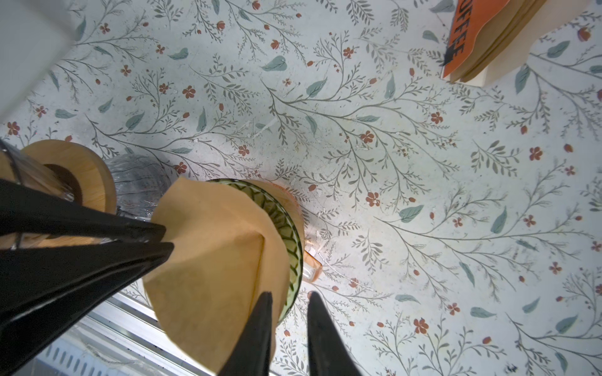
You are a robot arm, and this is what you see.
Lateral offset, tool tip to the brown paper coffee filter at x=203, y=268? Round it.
2 inches left
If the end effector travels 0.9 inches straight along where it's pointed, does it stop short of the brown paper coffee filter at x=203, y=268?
yes
